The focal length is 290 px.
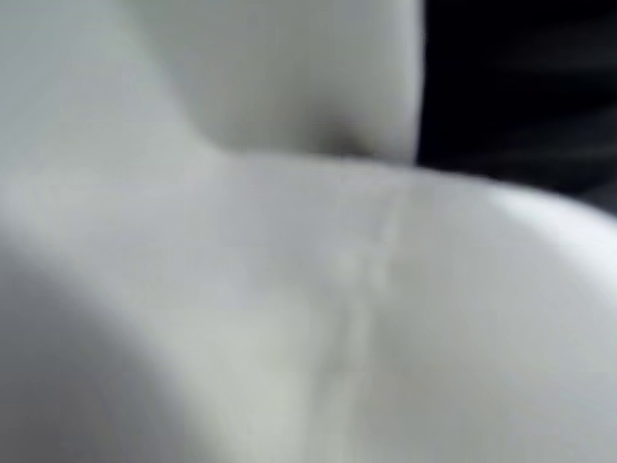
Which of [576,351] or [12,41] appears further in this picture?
[12,41]

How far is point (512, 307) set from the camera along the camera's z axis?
0.148 ft

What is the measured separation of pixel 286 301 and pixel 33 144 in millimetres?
99

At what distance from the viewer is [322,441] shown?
46 millimetres

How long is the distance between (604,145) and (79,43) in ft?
0.537

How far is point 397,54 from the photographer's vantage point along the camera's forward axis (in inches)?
4.10

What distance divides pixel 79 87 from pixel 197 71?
6.2 centimetres

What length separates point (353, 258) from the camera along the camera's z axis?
7.6cm

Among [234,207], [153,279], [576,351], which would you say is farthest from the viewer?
[234,207]

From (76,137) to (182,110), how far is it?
54mm

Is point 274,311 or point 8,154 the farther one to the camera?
point 8,154

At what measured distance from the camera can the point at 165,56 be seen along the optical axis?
12.6 centimetres

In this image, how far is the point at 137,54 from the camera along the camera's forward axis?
130 millimetres

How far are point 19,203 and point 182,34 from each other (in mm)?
85

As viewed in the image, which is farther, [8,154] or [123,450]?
[8,154]

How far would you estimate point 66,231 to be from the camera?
6.7cm

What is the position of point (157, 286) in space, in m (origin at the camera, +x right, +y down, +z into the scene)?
(-0.031, 0.011, 0.061)

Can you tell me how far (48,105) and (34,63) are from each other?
0.041 ft

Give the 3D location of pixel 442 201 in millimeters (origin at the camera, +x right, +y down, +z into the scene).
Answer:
(27, -6, 59)

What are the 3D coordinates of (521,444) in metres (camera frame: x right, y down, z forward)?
(0.028, 0.028, 0.037)

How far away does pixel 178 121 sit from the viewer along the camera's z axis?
137 millimetres

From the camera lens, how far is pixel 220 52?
0.390 ft

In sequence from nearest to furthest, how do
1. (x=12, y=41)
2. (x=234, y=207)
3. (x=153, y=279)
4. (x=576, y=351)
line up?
(x=576, y=351) → (x=153, y=279) → (x=12, y=41) → (x=234, y=207)
